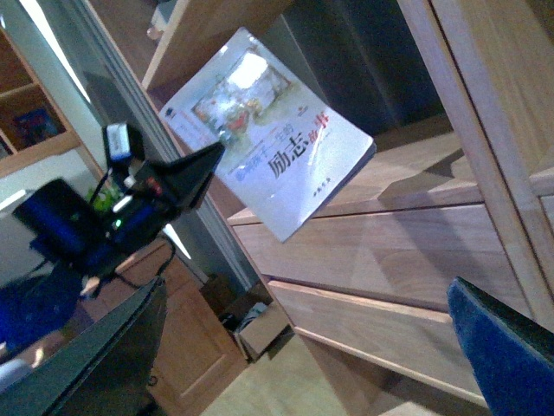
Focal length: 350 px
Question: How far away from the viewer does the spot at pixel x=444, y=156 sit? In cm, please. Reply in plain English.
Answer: I'd say 43.3 centimeters.

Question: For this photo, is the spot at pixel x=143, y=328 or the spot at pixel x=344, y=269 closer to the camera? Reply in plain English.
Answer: The spot at pixel x=143, y=328 is nearer the lens.

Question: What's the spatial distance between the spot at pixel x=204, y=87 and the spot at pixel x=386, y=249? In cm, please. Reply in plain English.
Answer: approx 30.4 centimeters

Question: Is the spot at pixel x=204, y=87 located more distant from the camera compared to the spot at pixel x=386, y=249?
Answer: no

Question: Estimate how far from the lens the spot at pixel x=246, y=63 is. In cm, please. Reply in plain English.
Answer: The spot at pixel x=246, y=63 sits about 38.3 centimeters away.

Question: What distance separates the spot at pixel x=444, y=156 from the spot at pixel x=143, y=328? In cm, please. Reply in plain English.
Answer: Around 43.7 centimeters, point to point.

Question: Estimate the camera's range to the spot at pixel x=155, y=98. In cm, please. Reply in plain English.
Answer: The depth is 68.1 centimeters.

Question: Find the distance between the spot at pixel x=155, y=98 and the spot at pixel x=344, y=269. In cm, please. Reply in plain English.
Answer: Roughly 48.9 centimeters in a straight line.

